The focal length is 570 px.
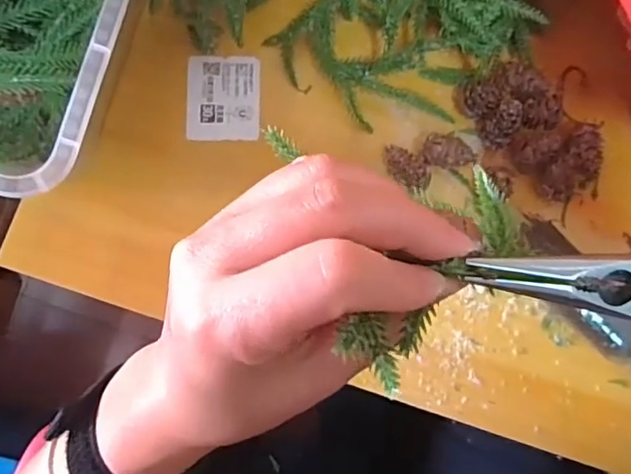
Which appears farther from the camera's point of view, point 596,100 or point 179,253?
point 596,100

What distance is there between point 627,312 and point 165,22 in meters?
0.34

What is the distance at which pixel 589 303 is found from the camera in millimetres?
168

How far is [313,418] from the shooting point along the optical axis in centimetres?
42.0

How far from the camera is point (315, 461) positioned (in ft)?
1.37

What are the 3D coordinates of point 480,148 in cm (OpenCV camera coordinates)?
(11.1, -5.9, 38.7)

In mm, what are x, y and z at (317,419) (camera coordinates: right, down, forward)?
(2, 134, 421)

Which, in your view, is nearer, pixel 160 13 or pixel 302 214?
pixel 302 214

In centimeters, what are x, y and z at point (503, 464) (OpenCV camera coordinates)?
(14.3, 17.2, 43.7)

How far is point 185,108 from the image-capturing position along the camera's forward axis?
387 millimetres

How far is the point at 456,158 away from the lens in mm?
370

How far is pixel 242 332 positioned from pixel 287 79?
0.28m

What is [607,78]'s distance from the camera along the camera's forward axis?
0.39 metres

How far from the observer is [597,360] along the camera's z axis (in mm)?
369

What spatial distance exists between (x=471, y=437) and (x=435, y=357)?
110 mm

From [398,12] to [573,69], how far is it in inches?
5.42

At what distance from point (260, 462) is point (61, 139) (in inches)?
10.57

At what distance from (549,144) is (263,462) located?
0.29 meters

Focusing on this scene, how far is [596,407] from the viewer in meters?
0.37

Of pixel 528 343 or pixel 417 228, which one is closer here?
pixel 417 228

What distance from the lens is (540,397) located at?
372 mm
